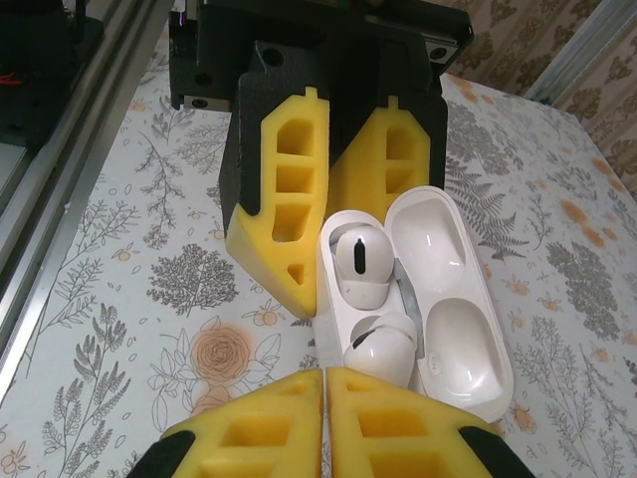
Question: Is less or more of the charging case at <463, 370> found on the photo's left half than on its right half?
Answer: less

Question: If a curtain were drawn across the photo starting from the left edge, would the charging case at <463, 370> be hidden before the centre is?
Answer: no

